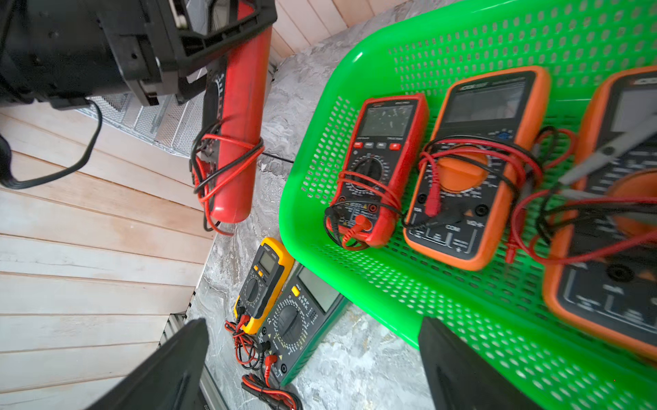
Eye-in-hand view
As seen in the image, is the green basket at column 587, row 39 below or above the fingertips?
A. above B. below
A
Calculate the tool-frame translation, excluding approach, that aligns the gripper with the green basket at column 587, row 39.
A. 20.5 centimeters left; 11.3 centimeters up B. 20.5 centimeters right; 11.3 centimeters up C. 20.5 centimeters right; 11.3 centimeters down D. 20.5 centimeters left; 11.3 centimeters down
B
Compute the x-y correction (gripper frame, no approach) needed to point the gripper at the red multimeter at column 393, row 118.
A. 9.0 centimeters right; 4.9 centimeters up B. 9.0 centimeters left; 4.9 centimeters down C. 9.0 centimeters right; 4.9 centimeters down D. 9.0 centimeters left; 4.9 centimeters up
A
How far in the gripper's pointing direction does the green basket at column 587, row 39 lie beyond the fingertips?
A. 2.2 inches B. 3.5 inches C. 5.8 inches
C
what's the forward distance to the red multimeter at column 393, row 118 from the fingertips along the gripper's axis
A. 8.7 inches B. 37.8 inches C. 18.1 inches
A
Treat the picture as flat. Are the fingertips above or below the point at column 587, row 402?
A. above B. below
A
